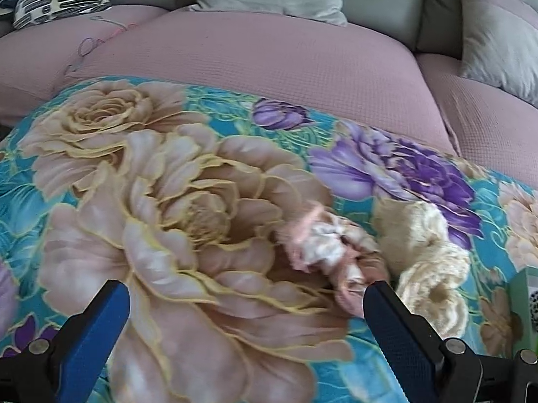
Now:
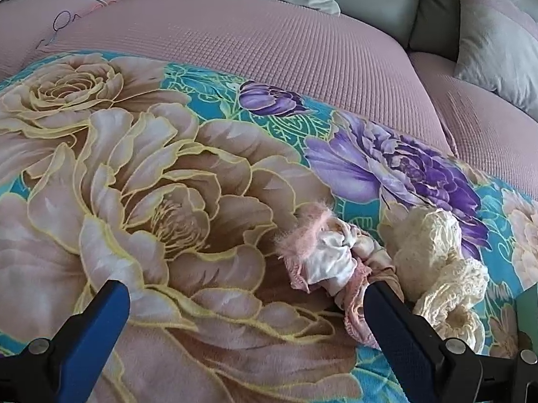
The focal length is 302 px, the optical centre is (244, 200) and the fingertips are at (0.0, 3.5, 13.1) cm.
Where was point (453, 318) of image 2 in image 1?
[434, 294]
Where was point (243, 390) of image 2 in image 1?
[254, 351]
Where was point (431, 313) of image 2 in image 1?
[410, 288]
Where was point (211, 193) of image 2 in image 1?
[230, 198]
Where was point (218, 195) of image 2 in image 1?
[236, 199]
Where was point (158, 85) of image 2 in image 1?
[182, 107]
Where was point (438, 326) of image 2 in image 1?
[420, 303]
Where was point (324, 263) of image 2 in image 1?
[316, 247]
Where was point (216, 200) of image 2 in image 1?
[234, 202]
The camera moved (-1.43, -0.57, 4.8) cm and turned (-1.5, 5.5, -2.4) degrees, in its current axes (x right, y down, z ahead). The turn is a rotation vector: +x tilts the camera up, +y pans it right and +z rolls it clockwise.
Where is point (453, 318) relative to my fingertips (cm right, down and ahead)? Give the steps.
In image 1: (434, 294)
Lens distortion: too large to triangulate
Depth ≈ 14.7 cm
Right of the camera ≈ 13.3 cm
Down from the camera ≈ 7.5 cm
Offset = (right, down, depth) - fingertips = (13.3, 7.5, 14.7) - (0.0, 3.5, 13.1) = (13.3, 4.0, 1.6) cm
If I closed now, would that point be between the fingertips? no
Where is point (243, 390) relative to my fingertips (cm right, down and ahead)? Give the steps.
In image 1: (254, 351)
Lens distortion: too large to triangulate
Depth ≈ 13.8 cm
Right of the camera ≈ 0.0 cm
Down from the camera ≈ 10.1 cm
Offset = (right, down, depth) - fingertips = (0.0, 10.1, 13.8) - (0.0, 3.5, 13.1) = (0.0, 6.6, 0.7) cm
If I closed now, would that point be between the fingertips? no
